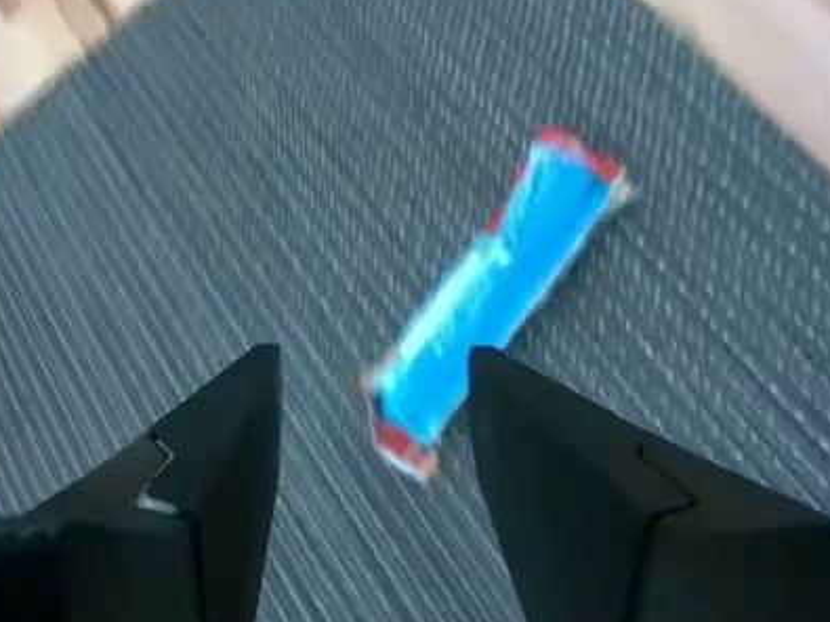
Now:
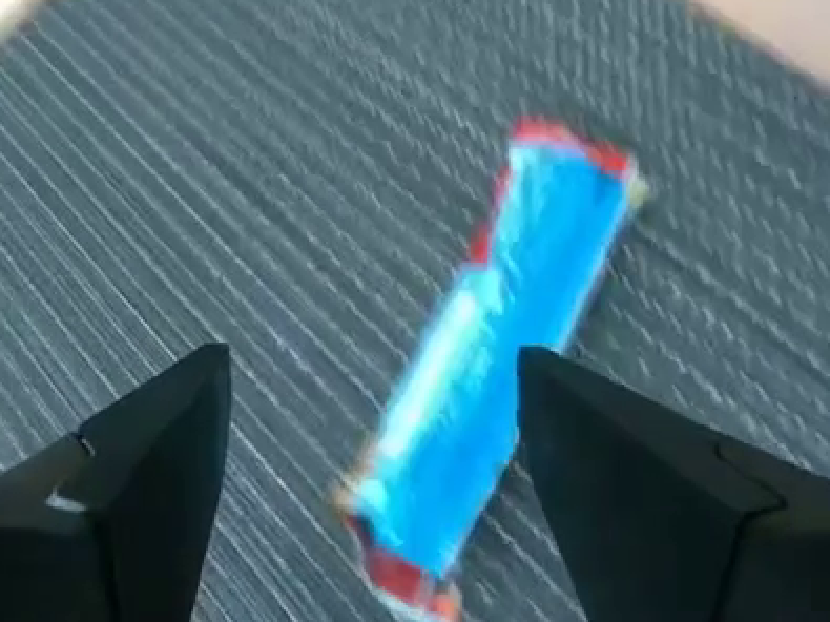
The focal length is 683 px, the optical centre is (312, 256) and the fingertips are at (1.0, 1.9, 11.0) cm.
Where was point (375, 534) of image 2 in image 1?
[385, 409]
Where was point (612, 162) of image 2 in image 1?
[606, 169]
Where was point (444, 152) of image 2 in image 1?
[482, 141]
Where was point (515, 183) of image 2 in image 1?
[529, 175]
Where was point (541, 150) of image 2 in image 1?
[552, 153]
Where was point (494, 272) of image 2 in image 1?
[499, 239]
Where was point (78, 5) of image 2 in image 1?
out of view
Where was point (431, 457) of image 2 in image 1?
[433, 362]
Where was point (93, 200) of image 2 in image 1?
[210, 142]
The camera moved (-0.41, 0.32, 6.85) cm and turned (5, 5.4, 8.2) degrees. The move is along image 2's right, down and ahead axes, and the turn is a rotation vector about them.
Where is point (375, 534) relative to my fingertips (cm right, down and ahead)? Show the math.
Match in image 1: (385, 409)
Lens distortion: small
With the camera's turn undone = (385, 409) rotated by (-5, -5.4, -8.2) degrees = (347, 464)
Disparity in y = 464 - 534 = -70 px
Pixels from centre = 464 - 256 = 208 px
Depth = (focal length * move down - pixels from centre * move ahead) / disparity = (683 * 0.32 - 208 * 6.85) / (-70) = (218.56 - 1424.8) / (-70) = -1206.24 / (-70) = 17.2 cm
Right of the camera = (x - centre x) * depth / focal length = (375 - 312) * 17.2 / 683 = 1.6 cm
Down from the camera = (y - centre y) * depth / focal length = (534 - 256) * 17.2 / 683 = 7.0 cm
From the fingertips = (right, down, depth) - fingertips = (1.6, 7.0, 17.2) - (1.0, 1.9, 11.0) = (0.6, 5.1, 6.2) cm
Would the fingertips close on that exact spot? no
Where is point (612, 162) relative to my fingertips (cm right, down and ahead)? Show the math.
Match in image 1: (606, 169)
Lens distortion: small
With the camera's turn undone = (606, 169) rotated by (-5, -5.4, -8.2) degrees = (520, 196)
Disparity in x = 520 - 612 = -92 px
Pixels from centre = 520 - 312 = 208 px
Depth = (focal length * move right - pixels from centre * move ahead) / disparity = (683 * (-0.41) - 208 * 6.85) / (-92) = (-280.03 - 1424.8) / (-92) = -1704.83 / (-92) = 18.5 cm
Right of the camera = (x - centre x) * depth / focal length = (612 - 312) * 18.5 / 683 = 8.1 cm
Down from the camera = (y - centre y) * depth / focal length = (162 - 256) * 18.5 / 683 = -2.5 cm
From the fingertips = (right, down, depth) - fingertips = (8.1, -2.5, 18.5) - (1.0, 1.9, 11.0) = (7.1, -4.4, 7.5) cm
Would the fingertips close on that exact spot? no
